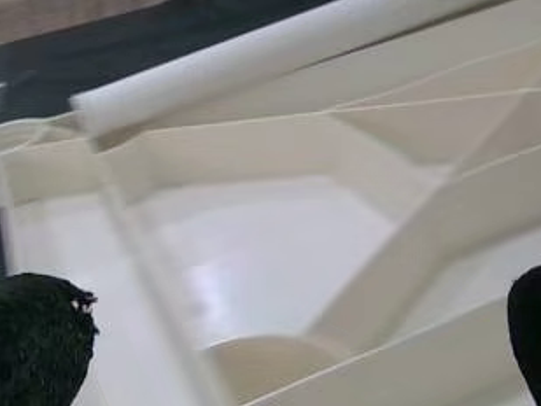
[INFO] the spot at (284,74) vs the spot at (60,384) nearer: spot at (60,384)
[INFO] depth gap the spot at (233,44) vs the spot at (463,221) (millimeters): 142
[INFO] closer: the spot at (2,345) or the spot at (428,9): spot at (2,345)
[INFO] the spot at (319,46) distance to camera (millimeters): 430
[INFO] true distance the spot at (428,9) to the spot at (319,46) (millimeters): 76
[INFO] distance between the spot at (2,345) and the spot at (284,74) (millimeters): 359
